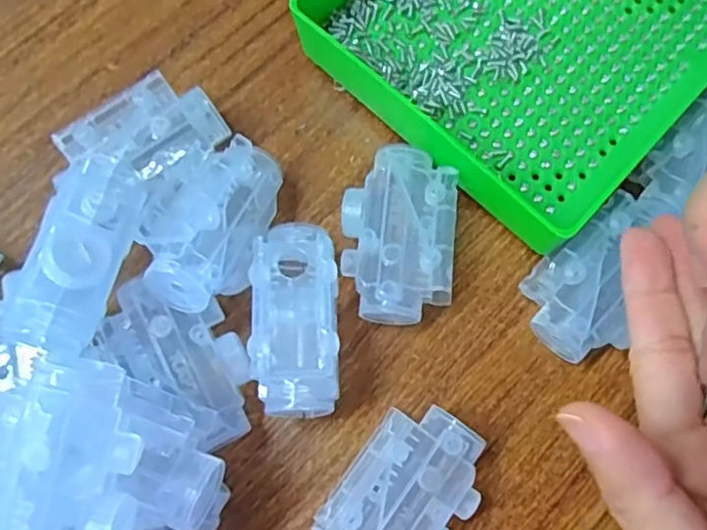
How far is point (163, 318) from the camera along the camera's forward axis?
0.234 meters

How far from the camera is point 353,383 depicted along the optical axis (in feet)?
0.836

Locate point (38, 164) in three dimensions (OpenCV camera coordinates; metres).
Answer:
(-0.138, -0.044, 0.283)

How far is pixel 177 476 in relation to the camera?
0.647 ft

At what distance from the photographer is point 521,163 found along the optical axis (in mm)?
262

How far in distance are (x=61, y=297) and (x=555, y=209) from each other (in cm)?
18.9

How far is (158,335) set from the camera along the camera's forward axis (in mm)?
232

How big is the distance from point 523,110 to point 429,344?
4.29 inches

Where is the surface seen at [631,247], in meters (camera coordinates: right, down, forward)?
(0.092, -0.006, 0.203)

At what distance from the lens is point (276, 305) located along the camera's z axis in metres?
0.225

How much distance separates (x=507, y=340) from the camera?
0.839 ft

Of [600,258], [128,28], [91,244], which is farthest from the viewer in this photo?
[128,28]

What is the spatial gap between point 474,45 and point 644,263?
0.131m

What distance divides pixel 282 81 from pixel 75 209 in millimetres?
114

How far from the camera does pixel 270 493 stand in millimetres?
244

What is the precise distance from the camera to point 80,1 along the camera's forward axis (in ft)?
0.995

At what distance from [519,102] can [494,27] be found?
1.50 inches

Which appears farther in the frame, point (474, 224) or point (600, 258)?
point (474, 224)

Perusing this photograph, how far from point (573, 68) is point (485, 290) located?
10.6cm

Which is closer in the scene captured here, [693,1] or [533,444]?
[533,444]

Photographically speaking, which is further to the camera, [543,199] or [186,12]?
[186,12]

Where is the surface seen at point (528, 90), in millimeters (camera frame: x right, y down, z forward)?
(77, -76, 269)

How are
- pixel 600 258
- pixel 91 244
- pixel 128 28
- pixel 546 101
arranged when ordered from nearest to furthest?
pixel 91 244, pixel 600 258, pixel 546 101, pixel 128 28
